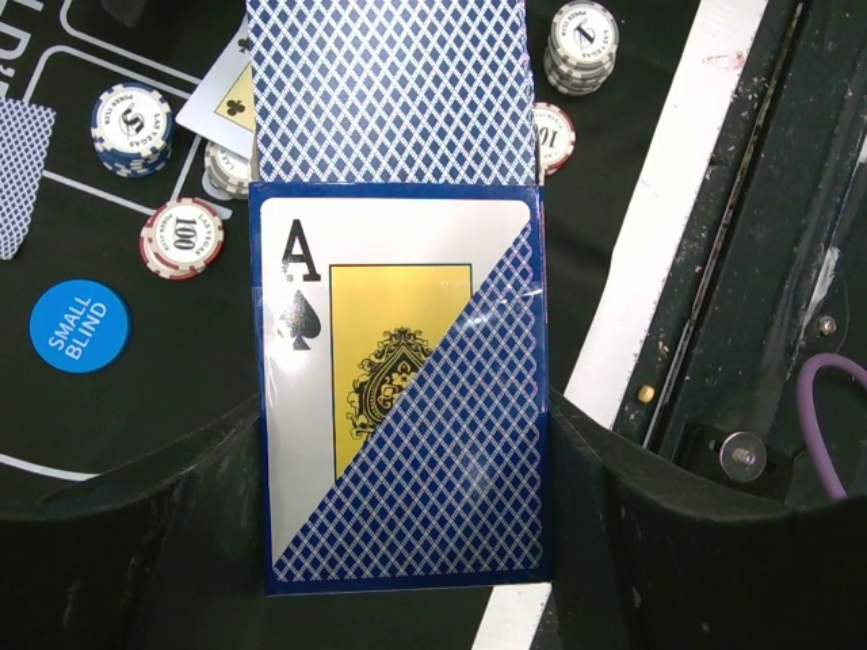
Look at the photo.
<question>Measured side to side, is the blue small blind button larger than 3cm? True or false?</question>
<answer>true</answer>
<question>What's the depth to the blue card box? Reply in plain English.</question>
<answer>The camera is separated from the blue card box by 11.3cm.</answer>
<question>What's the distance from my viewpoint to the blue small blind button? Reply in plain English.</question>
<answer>The blue small blind button sits 28.4cm from the camera.</answer>
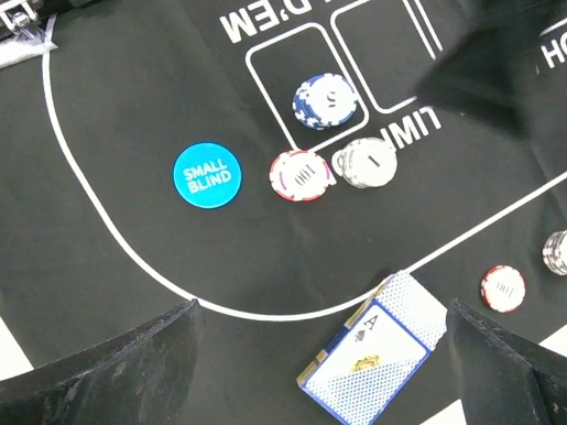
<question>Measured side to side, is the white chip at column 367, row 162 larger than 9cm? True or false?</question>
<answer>false</answer>
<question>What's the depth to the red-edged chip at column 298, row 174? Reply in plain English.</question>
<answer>The camera is separated from the red-edged chip at column 298, row 174 by 34.3cm.</answer>
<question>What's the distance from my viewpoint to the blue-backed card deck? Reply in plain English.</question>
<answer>The blue-backed card deck sits 34.0cm from the camera.</answer>
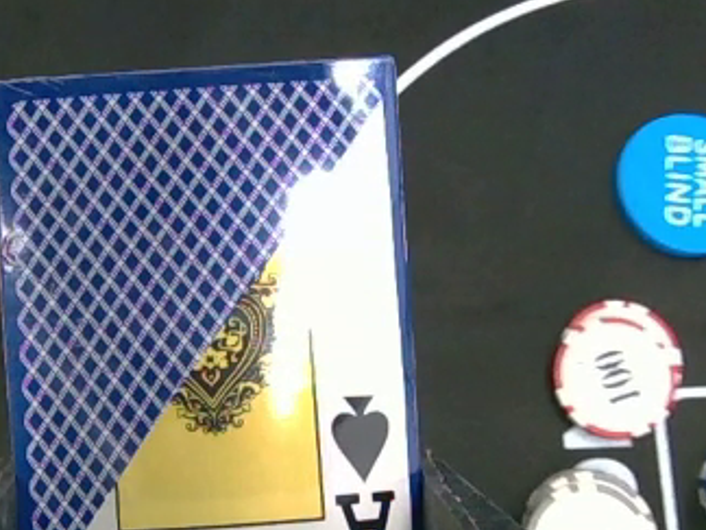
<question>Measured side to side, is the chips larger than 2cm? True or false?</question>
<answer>true</answer>
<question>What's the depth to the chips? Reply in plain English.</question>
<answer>The camera is separated from the chips by 27.5cm.</answer>
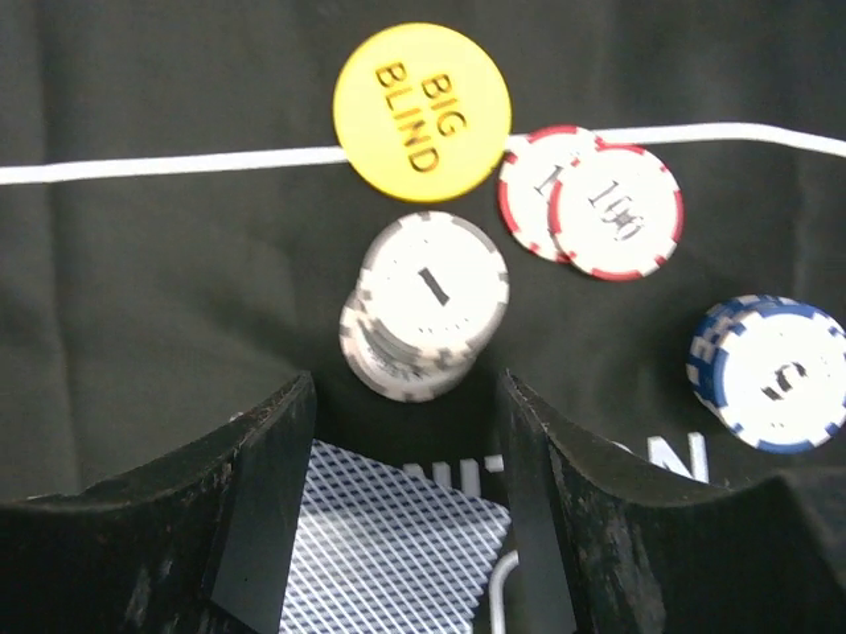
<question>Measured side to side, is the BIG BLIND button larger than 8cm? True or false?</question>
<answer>false</answer>
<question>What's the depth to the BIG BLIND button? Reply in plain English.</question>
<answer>The camera is separated from the BIG BLIND button by 14.7cm.</answer>
